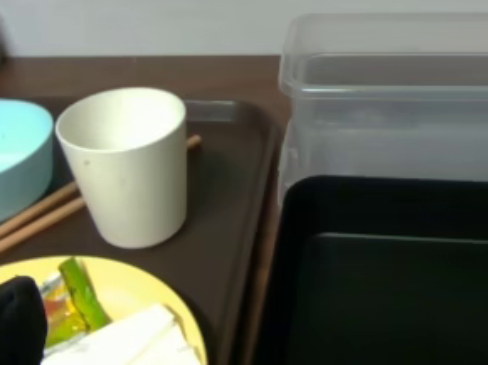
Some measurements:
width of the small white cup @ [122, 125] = 6.4 centimeters
